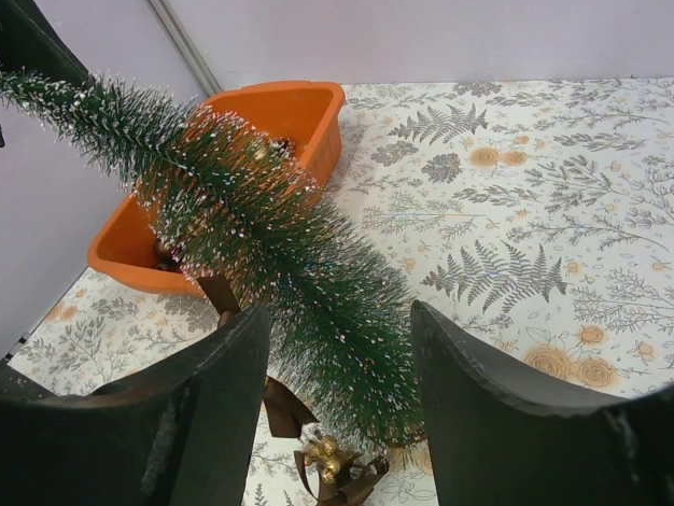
Operator: Which is nearer to the camera, would you say: pixel column 136, row 249 or pixel column 500, row 220?
Robot: Pixel column 500, row 220, I think.
Operator: Which is the closer of the two, pixel column 330, row 22 or pixel column 297, row 363?
Robot: It's pixel column 297, row 363.
Operator: I'm trying to figure out how much farther back pixel column 485, row 240 is than pixel column 34, row 64. Any idea?
Robot: Roughly 25.8 cm farther from the camera.
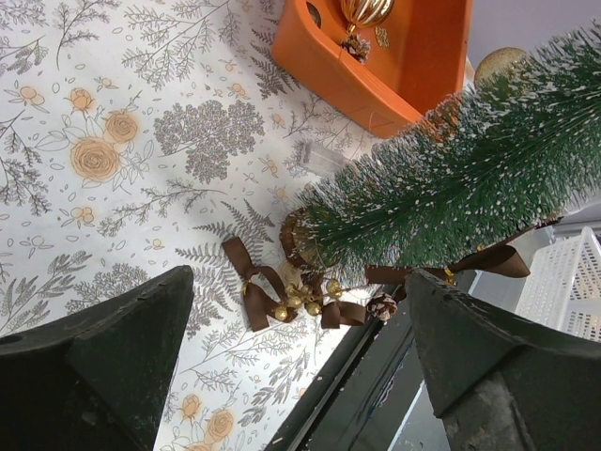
Operator: Which is nearer to the camera, would you say: pixel column 333, row 197 or pixel column 177, row 185?
Robot: Pixel column 333, row 197, I think.
Operator: Which is the closer of the two, pixel column 56, row 356 or pixel column 209, row 27?
Robot: It's pixel column 56, row 356.
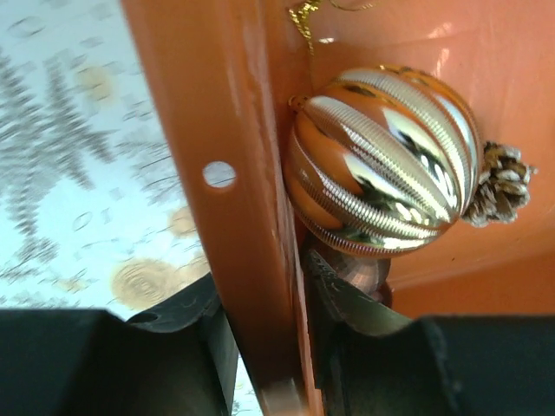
Operator: Which is nearer to the camera, would you say: pixel column 129, row 250 or pixel column 75, row 59?
Robot: Pixel column 75, row 59, I think.
Operator: Which is the closer of the two, pixel column 422, row 39 or pixel column 484, row 331?
Robot: It's pixel column 484, row 331.
